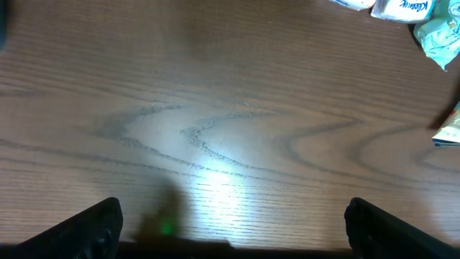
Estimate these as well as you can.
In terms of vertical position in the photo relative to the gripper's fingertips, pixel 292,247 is further down.
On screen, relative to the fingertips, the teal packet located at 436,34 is higher.
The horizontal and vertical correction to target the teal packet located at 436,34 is 219 mm to the right and 55 mm up.
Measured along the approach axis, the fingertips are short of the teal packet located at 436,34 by 196 mm.
